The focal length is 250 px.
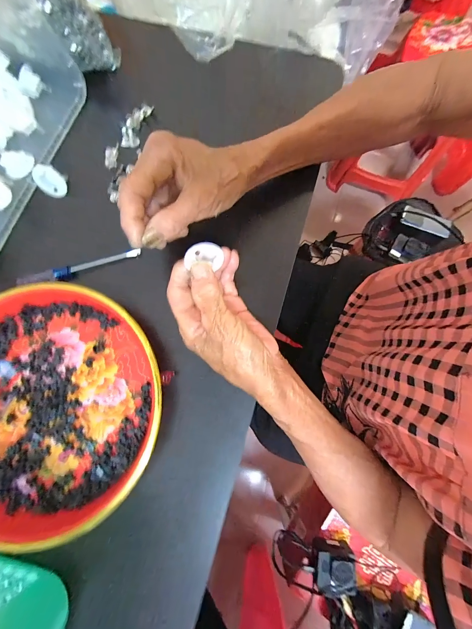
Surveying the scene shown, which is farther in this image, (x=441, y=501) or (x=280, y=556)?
(x=280, y=556)

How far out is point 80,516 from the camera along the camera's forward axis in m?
0.21

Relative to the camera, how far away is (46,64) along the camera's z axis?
11.85 inches

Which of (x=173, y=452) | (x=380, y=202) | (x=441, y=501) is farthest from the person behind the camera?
(x=380, y=202)

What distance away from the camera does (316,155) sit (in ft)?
0.85

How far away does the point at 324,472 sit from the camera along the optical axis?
0.24 m

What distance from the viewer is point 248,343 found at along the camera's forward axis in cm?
19.9

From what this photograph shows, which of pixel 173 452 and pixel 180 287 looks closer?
pixel 180 287

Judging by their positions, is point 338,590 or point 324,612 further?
point 324,612

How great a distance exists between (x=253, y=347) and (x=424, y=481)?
167mm

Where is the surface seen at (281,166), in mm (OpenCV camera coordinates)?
(44, -145, 249)

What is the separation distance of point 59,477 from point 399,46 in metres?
1.19

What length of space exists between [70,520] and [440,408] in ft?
1.01

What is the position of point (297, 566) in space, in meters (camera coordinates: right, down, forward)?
(0.132, 0.543, 0.549)

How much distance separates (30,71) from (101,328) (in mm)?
315

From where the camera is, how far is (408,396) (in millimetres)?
217

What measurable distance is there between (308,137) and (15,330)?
0.35 m

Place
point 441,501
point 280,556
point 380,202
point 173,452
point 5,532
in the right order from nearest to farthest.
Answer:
1. point 441,501
2. point 5,532
3. point 173,452
4. point 280,556
5. point 380,202

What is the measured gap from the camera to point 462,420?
0.17 m

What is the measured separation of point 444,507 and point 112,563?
38.1 centimetres

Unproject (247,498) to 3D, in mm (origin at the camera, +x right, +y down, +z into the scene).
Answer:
(45, 724, 1002)

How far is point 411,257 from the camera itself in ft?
2.10

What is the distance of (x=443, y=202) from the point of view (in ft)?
3.76
